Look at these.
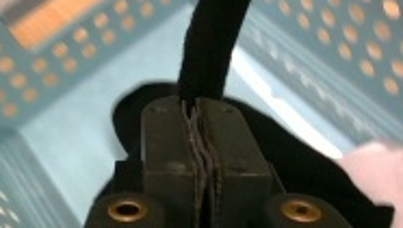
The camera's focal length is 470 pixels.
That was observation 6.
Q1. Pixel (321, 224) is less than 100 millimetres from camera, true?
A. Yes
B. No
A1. A. Yes

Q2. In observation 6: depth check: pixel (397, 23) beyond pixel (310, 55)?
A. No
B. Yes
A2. A. No

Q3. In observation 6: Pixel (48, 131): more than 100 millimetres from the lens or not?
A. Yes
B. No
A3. A. Yes

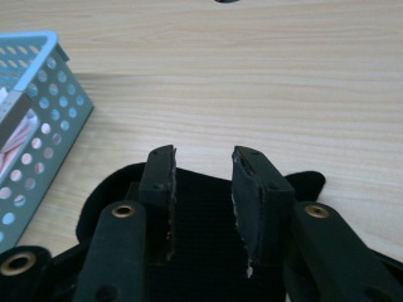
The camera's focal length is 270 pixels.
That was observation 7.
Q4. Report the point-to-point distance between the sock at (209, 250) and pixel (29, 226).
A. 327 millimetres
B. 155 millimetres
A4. B. 155 millimetres

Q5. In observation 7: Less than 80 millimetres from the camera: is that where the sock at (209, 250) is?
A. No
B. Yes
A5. A. No

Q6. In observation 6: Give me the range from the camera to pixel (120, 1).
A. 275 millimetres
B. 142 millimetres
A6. A. 275 millimetres

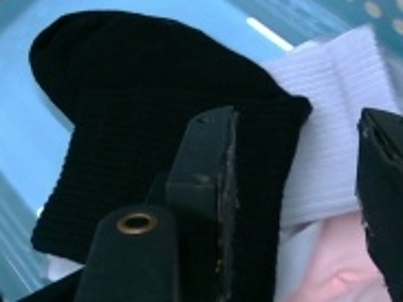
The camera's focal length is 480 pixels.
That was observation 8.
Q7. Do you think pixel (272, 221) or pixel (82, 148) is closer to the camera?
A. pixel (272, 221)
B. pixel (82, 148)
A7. A. pixel (272, 221)

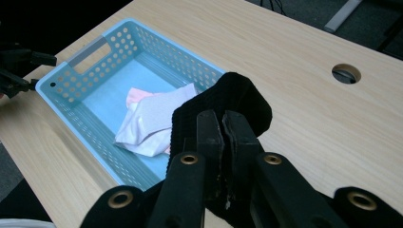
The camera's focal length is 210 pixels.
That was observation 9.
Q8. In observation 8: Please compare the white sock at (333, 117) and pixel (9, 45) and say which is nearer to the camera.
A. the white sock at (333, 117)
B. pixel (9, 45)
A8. A. the white sock at (333, 117)

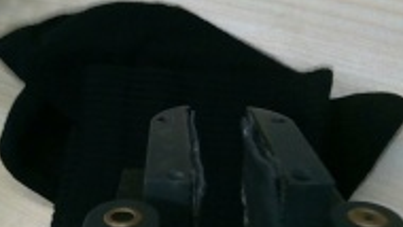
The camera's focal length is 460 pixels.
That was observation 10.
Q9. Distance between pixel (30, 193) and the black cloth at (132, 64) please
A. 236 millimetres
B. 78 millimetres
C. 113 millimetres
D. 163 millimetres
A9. B. 78 millimetres

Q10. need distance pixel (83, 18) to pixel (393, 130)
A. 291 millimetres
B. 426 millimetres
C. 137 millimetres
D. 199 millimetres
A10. C. 137 millimetres

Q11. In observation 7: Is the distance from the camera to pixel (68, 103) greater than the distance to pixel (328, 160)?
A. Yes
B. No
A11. A. Yes

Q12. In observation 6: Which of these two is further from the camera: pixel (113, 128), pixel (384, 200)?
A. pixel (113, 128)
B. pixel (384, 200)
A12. A. pixel (113, 128)

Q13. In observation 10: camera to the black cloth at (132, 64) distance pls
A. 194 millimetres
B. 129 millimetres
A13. A. 194 millimetres

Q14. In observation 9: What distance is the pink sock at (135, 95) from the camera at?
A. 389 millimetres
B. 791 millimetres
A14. A. 389 millimetres

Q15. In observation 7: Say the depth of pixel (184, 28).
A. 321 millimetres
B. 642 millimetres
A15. A. 321 millimetres

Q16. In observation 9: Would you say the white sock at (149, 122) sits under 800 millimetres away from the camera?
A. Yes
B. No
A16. A. Yes

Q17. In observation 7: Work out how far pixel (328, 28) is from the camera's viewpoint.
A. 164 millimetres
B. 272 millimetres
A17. B. 272 millimetres

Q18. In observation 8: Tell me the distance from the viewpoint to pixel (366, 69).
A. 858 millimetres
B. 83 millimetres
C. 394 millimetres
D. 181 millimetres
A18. D. 181 millimetres

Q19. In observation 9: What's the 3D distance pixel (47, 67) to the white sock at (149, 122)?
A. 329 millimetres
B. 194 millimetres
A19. A. 329 millimetres

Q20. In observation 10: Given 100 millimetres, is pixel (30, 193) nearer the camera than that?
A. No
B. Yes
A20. A. No

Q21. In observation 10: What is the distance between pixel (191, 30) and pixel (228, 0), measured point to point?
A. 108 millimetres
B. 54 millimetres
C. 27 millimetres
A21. C. 27 millimetres

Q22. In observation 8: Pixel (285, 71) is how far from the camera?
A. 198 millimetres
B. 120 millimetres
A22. A. 198 millimetres

